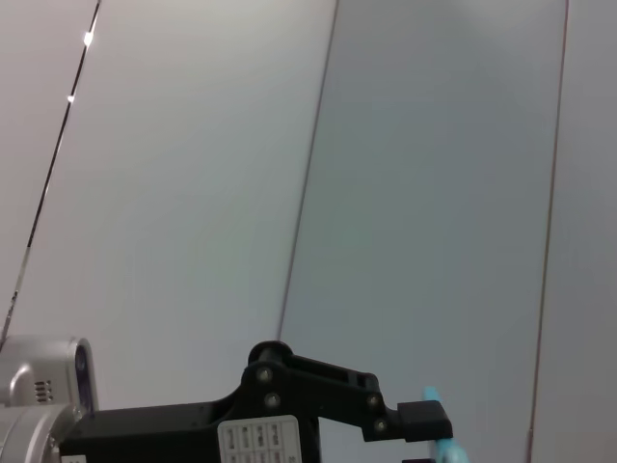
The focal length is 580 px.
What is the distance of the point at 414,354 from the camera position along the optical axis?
0.67 meters

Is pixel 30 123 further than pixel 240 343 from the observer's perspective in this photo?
No

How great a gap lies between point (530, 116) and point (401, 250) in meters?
0.22

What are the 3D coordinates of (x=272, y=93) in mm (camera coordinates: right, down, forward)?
(-67, -219, 917)

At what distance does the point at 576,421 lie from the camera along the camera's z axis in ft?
1.69

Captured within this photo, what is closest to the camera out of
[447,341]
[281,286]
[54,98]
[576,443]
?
[576,443]

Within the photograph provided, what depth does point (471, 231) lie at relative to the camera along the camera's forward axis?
2.160 ft

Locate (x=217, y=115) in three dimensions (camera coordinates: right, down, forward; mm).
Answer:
(-144, -174, 865)

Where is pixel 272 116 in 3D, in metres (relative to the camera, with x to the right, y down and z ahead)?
(-0.067, -0.182, 0.913)

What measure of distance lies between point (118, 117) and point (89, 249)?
18.3 cm

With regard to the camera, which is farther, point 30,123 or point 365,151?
point 365,151

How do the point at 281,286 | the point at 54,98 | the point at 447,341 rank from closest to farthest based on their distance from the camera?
the point at 447,341
the point at 54,98
the point at 281,286

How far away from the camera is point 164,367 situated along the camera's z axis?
2.576 feet

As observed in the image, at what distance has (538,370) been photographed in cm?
55.6

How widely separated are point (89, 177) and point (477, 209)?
49.0cm

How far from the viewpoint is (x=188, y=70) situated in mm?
849

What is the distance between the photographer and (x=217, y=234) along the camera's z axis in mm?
846

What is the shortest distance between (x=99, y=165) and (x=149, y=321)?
21.7cm

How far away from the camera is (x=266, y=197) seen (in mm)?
894

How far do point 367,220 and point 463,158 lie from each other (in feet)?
0.53

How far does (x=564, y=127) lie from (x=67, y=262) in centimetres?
60.0

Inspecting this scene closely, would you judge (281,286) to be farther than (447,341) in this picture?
Yes

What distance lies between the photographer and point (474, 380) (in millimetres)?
603
